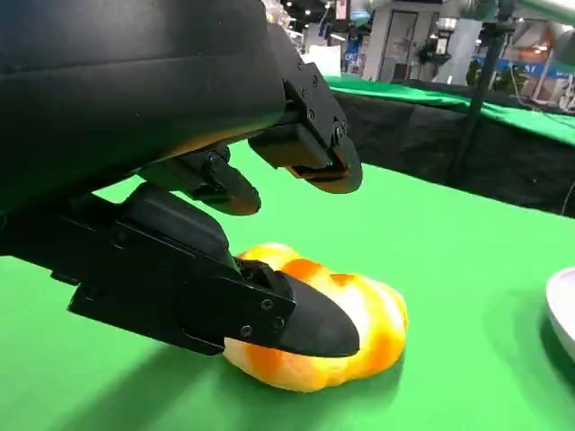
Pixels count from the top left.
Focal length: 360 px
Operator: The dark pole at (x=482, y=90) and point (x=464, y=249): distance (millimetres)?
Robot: The estimated distance from point (x=464, y=249) to the dark pole at (x=482, y=90) is 616 millimeters.
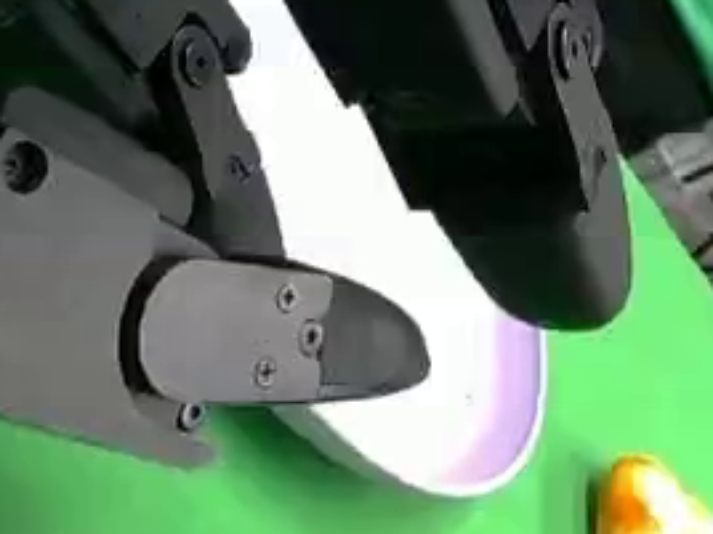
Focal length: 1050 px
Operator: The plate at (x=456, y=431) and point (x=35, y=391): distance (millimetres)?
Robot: The estimated distance from point (x=35, y=391) to the plate at (x=456, y=431) is 246 millimeters.
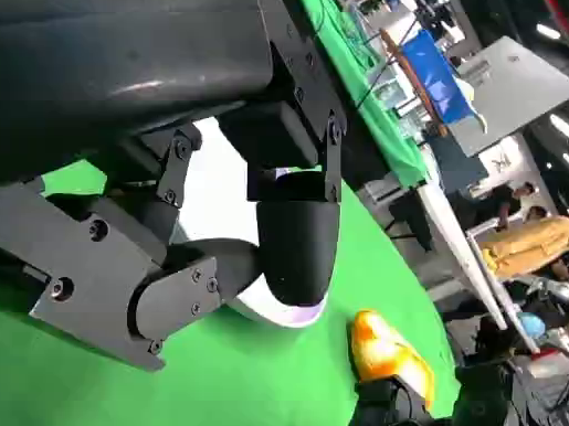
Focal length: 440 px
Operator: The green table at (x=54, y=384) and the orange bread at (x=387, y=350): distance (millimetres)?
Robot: The estimated distance from the orange bread at (x=387, y=350) to the green table at (x=54, y=384) is 294 millimeters.
